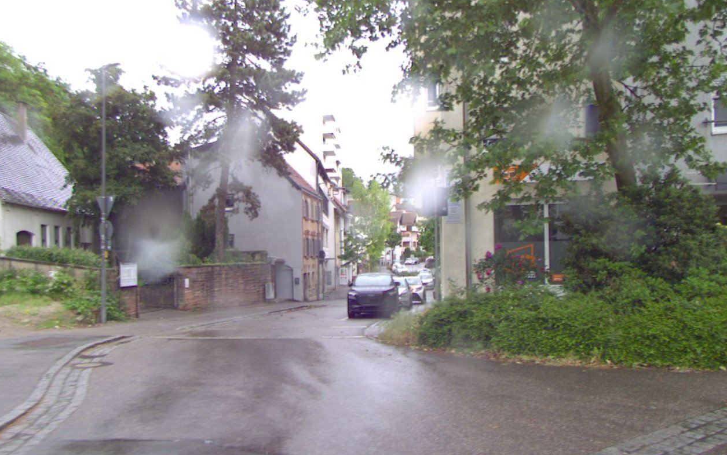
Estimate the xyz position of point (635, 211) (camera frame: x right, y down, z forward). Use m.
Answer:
(4.63, -0.25, 10.47)

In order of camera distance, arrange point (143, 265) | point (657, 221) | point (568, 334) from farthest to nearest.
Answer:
point (143, 265), point (657, 221), point (568, 334)

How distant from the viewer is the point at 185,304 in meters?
23.8

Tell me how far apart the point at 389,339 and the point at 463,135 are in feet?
13.8

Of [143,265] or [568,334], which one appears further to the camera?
[143,265]

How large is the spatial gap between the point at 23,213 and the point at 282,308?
1434 centimetres

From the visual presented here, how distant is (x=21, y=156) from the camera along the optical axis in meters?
32.3

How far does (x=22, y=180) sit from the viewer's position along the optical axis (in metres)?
30.1

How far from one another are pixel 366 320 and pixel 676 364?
419 inches

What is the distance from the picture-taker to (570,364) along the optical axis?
29.0ft

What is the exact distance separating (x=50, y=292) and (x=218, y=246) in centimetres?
1171

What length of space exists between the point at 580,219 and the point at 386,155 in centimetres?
422

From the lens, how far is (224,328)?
15.9 m

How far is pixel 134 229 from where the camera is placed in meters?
36.3

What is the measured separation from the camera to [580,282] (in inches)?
420

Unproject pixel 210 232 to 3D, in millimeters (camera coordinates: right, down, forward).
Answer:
(-8445, 237, 31054)

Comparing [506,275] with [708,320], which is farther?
[506,275]

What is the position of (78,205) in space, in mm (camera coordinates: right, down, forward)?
(-14976, -1141, 28969)

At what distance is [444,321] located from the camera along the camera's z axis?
1099 centimetres

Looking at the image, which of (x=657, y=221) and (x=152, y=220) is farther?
(x=152, y=220)

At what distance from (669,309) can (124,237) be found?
29302mm

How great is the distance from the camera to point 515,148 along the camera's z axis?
9869mm

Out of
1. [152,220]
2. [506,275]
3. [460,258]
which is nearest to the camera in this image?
[506,275]
